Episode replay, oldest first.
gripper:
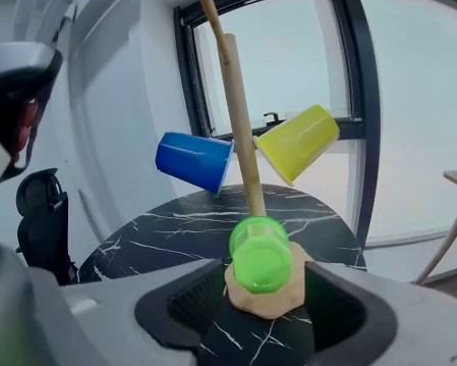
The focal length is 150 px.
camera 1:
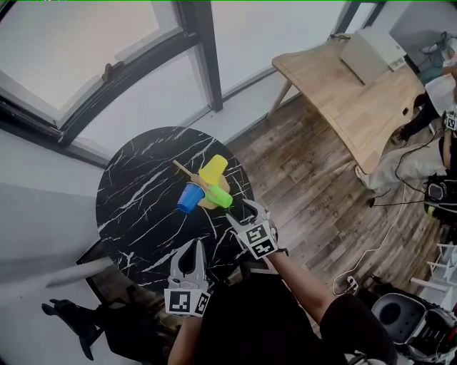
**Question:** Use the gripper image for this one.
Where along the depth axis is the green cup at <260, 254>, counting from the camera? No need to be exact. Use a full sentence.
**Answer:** The camera sees the green cup at <260, 254> at a depth of 4 in.

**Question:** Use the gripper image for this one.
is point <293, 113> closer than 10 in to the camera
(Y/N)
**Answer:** N.

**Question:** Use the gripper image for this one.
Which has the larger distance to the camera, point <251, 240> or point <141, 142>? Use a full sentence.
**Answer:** From the camera's viewpoint, the farther of point <251, 240> and point <141, 142> is point <141, 142>.

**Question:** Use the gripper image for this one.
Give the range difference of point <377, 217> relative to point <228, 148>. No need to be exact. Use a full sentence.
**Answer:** How much farther point <377, 217> is than point <228, 148> from the camera: 20 in.

